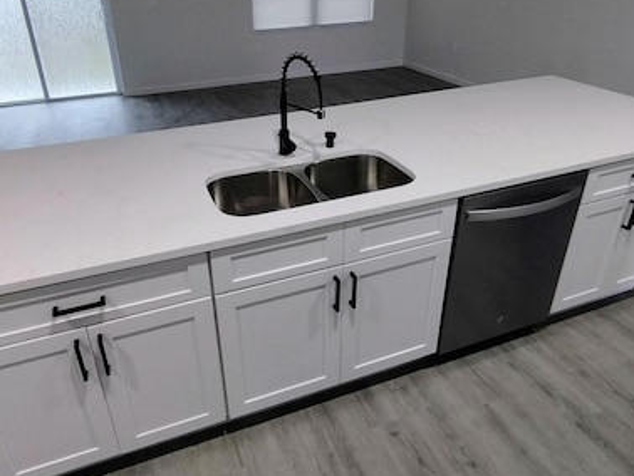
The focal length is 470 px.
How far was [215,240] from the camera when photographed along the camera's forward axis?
49.5 inches

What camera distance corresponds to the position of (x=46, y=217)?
133cm

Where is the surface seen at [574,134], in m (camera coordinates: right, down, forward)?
(1.02, -0.42, 1.95)

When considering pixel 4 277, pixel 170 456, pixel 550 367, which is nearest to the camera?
pixel 4 277

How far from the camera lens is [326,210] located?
1.41 metres

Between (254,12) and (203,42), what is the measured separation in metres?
0.72

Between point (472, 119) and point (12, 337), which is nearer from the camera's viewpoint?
point (12, 337)

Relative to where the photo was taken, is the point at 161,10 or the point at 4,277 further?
the point at 161,10

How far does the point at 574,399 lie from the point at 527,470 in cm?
41

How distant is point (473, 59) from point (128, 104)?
4.02 meters

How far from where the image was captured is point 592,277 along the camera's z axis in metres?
2.15

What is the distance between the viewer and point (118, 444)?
152 centimetres

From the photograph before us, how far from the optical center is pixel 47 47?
489cm

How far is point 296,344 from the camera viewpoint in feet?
5.35

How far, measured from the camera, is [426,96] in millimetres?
2382

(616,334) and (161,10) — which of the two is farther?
(161,10)

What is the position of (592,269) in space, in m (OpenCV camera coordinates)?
(1.16, 0.12, 2.12)

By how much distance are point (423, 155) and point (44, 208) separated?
4.24ft

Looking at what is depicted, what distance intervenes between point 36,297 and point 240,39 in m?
5.13

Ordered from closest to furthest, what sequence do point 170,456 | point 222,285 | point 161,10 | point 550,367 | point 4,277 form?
point 4,277, point 222,285, point 170,456, point 550,367, point 161,10

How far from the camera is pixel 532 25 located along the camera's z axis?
4.67 metres

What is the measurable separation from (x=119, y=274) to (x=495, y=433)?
4.64ft

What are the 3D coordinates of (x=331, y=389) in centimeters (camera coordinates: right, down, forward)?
(5, 57, 190)
